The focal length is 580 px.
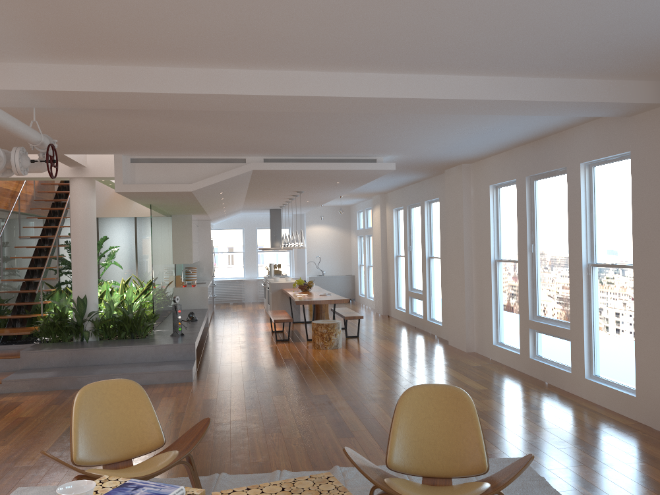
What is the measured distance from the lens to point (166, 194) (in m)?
7.37

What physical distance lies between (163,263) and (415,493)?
8098 millimetres

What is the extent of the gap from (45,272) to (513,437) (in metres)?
7.55

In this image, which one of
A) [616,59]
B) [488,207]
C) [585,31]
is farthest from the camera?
[488,207]

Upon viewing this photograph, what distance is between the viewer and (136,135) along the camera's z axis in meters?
5.76

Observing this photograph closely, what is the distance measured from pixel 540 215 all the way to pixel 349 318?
4065mm

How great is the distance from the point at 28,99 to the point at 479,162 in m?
5.82

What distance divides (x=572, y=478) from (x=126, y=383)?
9.82 ft

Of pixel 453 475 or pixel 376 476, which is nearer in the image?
pixel 376 476

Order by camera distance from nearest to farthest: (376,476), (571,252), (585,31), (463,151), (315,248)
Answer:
(376,476), (585,31), (571,252), (463,151), (315,248)

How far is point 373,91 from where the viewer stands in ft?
13.7

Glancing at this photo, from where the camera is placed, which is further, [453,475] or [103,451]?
[103,451]

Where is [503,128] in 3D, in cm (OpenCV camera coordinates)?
(173, -119, 581)

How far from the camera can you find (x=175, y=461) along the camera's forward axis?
10.7 feet

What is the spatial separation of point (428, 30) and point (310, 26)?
2.25 feet

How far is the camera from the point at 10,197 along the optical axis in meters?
9.47

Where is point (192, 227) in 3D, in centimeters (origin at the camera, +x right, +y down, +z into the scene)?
(-279, -40, 1193)

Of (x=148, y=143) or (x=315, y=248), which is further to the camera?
(x=315, y=248)

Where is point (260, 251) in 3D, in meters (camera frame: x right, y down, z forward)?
(-2.04, 0.12, 17.11)

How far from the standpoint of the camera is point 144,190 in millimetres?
6929

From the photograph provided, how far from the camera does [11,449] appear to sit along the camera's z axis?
15.4ft

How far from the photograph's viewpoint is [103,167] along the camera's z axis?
7.92 meters

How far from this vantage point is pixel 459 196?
8488 millimetres
